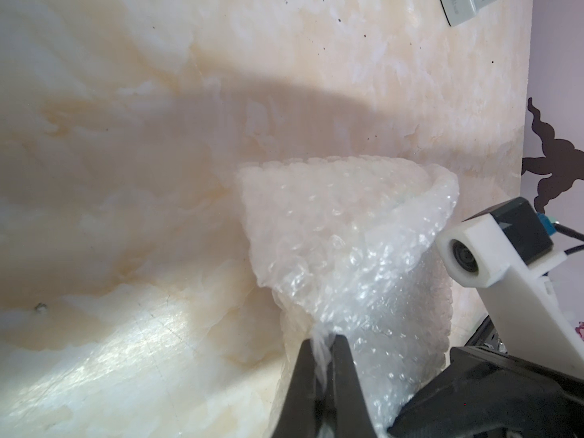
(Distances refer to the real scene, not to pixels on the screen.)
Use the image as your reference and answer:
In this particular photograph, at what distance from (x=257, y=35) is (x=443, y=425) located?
0.19 m

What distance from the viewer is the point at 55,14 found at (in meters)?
0.09

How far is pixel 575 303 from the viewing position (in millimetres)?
514

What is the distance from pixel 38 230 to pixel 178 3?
96 millimetres

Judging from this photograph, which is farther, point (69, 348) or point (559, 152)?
point (559, 152)

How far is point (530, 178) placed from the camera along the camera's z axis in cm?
52.2

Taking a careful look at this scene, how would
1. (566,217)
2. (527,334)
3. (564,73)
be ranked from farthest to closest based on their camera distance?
(566,217) > (564,73) > (527,334)

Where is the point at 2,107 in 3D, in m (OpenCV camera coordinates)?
(-0.088, -0.032, 0.090)

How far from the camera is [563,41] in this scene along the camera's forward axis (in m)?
0.43

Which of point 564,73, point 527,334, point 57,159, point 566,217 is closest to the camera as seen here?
point 57,159

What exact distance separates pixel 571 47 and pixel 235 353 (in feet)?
2.30

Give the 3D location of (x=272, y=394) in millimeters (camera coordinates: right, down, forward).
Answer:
(-11, 100, 170)

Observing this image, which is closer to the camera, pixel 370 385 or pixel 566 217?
pixel 370 385

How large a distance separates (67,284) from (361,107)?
18.2 cm

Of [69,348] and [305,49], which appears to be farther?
[305,49]

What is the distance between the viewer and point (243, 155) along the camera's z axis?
0.14m

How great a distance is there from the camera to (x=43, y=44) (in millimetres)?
93

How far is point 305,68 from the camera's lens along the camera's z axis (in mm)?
154

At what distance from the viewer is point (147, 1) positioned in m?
0.11

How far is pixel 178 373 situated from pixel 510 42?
0.56 m

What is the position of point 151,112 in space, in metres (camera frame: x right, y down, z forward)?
(-0.056, -0.041, 0.113)

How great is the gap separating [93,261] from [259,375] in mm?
105

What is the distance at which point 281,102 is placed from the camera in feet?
0.48
